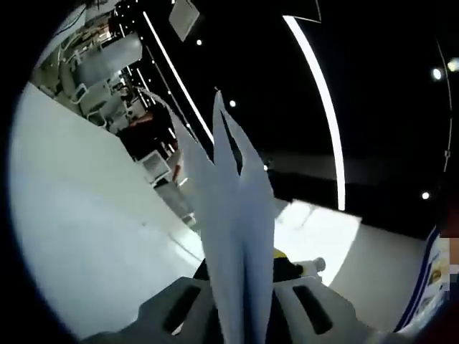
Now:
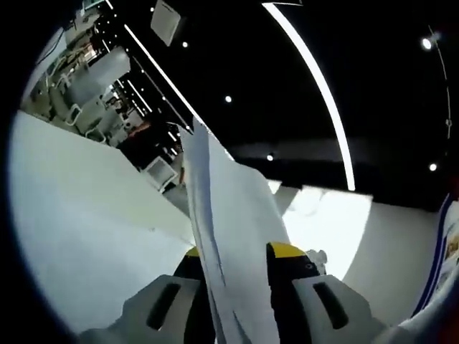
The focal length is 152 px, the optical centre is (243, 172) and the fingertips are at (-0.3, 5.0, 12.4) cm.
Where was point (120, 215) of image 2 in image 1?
[115, 207]
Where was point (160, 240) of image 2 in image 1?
[150, 236]
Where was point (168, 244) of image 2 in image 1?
[158, 241]
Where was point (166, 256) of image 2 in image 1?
[155, 253]
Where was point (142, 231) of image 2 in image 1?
[134, 226]
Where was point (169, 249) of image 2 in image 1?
[158, 247]
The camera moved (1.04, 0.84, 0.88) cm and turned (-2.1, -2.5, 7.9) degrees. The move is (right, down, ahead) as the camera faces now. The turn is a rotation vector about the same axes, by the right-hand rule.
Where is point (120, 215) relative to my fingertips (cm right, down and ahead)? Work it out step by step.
Match in image 1: (115, 207)
Lens distortion: too large to triangulate
Depth by eye ≈ 19.6 cm
Right of the camera ≈ -22.2 cm
Down from the camera ≈ 7.7 cm
Offset = (right, down, depth) - fingertips = (-22.2, 7.7, 19.6) - (-0.3, 5.0, 12.4) = (-21.9, 2.7, 7.2) cm
Between the fingers? no
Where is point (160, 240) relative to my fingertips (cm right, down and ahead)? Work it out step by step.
Match in image 1: (150, 236)
Lens distortion: too large to triangulate
Depth by eye ≈ 26.8 cm
Right of the camera ≈ -18.0 cm
Down from the camera ≈ 14.7 cm
Offset = (right, down, depth) - fingertips = (-18.0, 14.7, 26.8) - (-0.3, 5.0, 12.4) = (-17.7, 9.7, 14.4) cm
Between the fingers? no
